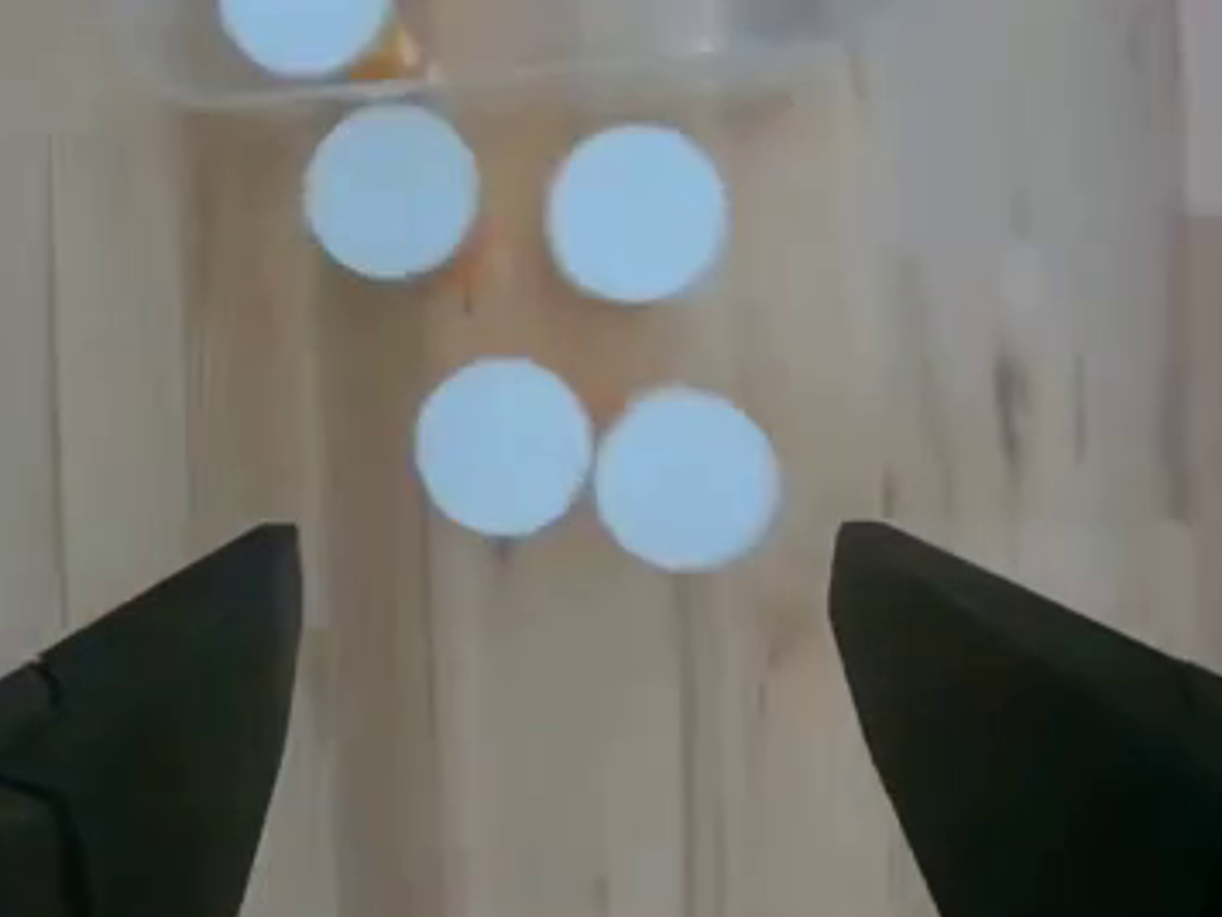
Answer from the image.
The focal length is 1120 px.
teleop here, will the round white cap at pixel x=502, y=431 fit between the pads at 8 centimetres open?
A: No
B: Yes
B
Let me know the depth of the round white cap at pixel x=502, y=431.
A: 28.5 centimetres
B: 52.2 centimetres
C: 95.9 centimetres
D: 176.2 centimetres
A
